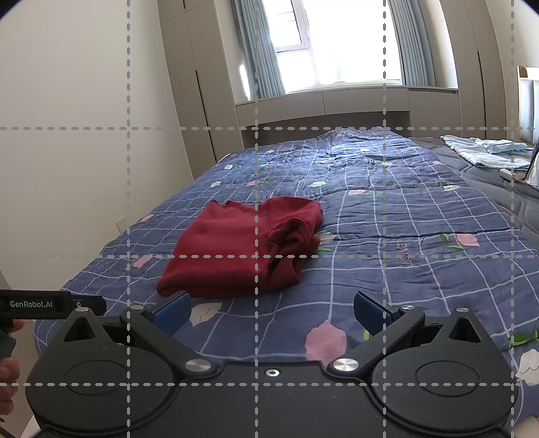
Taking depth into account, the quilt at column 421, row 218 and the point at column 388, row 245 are 0.4 feet apart.
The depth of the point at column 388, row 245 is 1.2 feet.
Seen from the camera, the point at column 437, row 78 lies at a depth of 5.4 feet.
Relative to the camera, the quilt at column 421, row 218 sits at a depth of 1.3 feet.
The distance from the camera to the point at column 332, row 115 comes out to 6.1 feet.
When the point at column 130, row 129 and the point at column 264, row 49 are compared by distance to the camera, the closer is the point at column 130, row 129.
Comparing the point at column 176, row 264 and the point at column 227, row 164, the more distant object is the point at column 227, row 164.
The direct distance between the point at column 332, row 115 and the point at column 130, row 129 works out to 5.1 feet.
